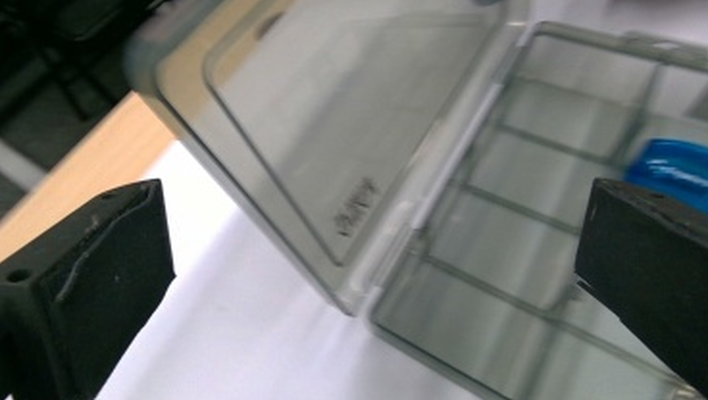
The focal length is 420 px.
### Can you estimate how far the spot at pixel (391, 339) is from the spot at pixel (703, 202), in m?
Around 0.154 m

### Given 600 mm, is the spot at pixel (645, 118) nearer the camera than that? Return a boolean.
True

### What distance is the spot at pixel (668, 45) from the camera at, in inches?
Around 8.7 in

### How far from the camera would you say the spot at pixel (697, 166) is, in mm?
Around 200 mm

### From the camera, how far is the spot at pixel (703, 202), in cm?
Around 19.1 cm

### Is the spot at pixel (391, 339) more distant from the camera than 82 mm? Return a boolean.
True

